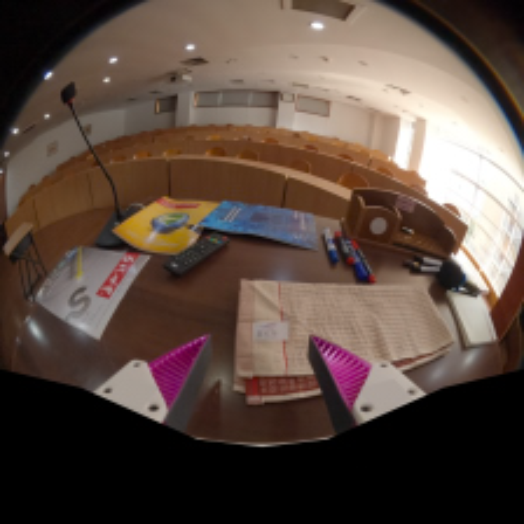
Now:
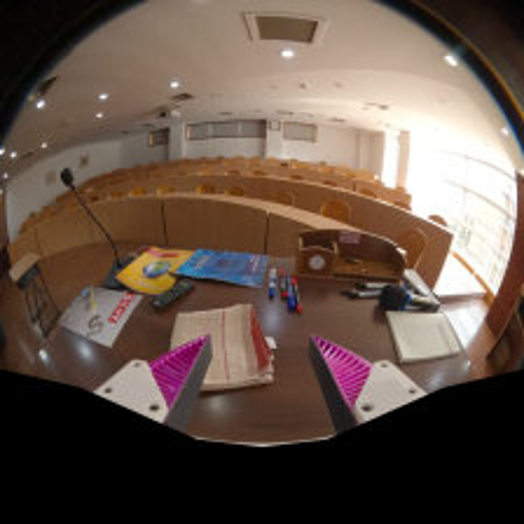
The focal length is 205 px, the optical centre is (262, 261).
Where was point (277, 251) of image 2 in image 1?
hidden
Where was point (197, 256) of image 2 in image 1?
[225, 207]
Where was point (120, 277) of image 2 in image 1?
[119, 232]
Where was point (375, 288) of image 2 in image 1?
[432, 264]
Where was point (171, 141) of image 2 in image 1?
[179, 108]
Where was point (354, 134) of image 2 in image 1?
[368, 115]
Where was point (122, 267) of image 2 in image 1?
[123, 219]
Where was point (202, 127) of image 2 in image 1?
[212, 94]
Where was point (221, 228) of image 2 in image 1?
[231, 192]
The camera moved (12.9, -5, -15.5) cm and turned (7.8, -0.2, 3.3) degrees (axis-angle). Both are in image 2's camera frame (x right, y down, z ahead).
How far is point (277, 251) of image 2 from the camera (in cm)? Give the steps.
In image 1: hidden, so can't triangulate
Depth ≈ 201.8 cm
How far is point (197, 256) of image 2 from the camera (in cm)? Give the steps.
In image 1: (225, 207)
Lens distortion: small
Without the rotation = (225, 207) rotated by (-7.8, 0.2, -3.3) degrees = (224, 238)
Shift in x = 224 - 197 = 27 px
Pixels from centre = 224 - 262 = -38 px
Depth = (focal length × move right - pixels from centre × move ahead) / shift = (205 × 12.9 - (-38) × (-15.5)) / 27 = (2644.5 - 589) / 27 = 2055.5 / 27 = 76.1 cm
